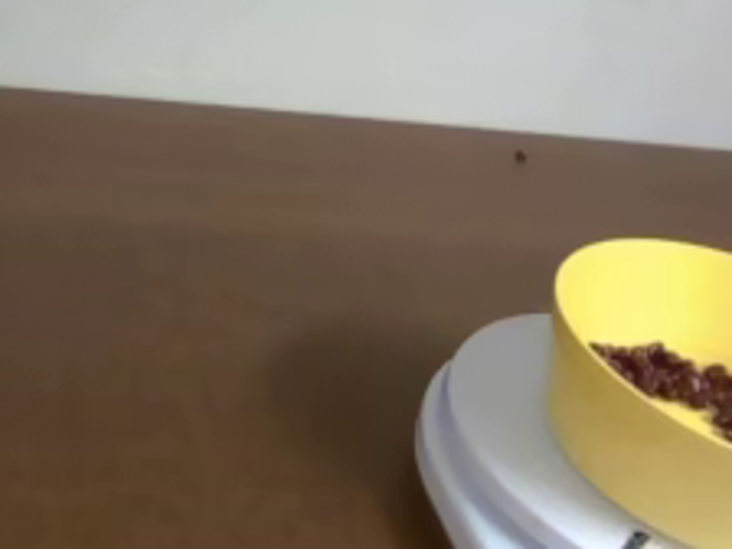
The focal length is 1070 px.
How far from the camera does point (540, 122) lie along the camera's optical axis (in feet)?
2.331

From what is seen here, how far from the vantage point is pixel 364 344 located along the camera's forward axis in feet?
1.499

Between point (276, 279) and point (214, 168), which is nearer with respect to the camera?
point (276, 279)

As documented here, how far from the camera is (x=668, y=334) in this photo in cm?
40.7

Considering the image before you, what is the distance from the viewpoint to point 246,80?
63.3 centimetres

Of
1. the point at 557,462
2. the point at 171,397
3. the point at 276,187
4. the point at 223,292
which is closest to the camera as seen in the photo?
the point at 557,462

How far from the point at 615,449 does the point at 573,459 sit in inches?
0.76

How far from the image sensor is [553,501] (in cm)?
34.1

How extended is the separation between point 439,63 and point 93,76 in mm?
210

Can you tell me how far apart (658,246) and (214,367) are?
16.4 centimetres

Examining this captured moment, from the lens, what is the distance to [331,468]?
384mm

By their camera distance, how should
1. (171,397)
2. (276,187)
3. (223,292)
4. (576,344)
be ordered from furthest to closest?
(276,187)
(223,292)
(171,397)
(576,344)

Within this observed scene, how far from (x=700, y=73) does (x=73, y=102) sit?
0.395 meters

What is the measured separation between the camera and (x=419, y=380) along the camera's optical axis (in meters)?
0.444

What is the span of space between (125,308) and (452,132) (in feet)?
1.022

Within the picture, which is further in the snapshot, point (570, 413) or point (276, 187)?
point (276, 187)

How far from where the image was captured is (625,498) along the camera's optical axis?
0.332 meters

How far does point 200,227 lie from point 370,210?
9.9 centimetres

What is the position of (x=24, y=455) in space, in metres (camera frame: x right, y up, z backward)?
(-0.114, -0.062, -0.344)

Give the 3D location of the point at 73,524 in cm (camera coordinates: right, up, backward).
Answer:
(-9.1, -7.9, -32.5)

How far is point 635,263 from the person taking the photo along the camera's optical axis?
1.291 ft

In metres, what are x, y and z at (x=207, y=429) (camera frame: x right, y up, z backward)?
(-0.057, -0.056, -0.382)

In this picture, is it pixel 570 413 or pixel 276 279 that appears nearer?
pixel 570 413
